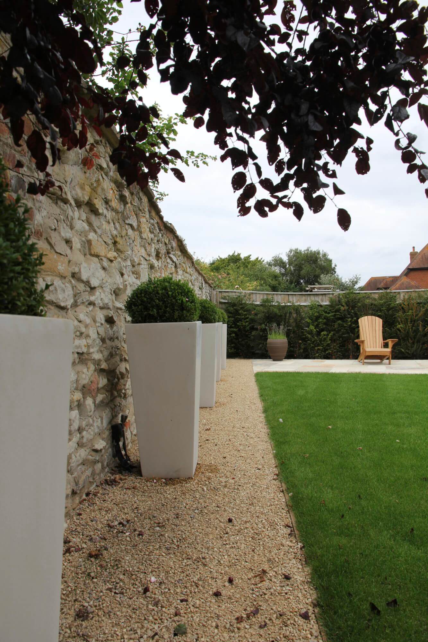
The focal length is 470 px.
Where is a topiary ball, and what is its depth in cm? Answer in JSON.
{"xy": [162, 301], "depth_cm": 285.2}
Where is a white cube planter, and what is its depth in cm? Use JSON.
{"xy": [166, 395], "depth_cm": 268.9}
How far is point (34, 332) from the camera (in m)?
1.29
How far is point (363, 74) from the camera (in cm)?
142.3
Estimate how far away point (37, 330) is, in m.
1.30
